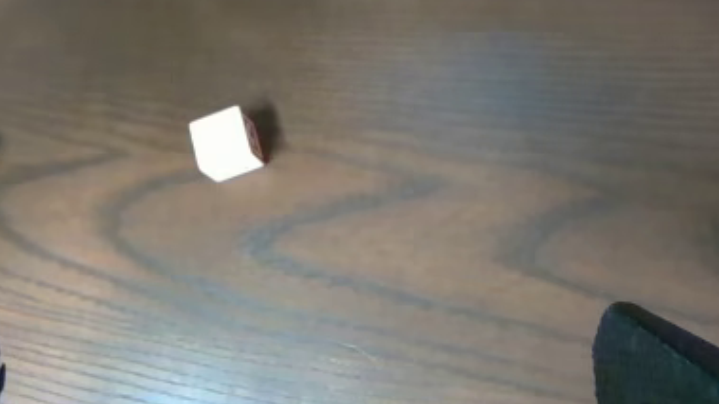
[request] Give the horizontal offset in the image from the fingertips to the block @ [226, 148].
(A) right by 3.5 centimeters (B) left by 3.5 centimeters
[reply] B
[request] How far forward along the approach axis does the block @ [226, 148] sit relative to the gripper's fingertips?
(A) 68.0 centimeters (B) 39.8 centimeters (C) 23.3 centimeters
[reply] C
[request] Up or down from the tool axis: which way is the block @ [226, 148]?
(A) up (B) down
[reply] B
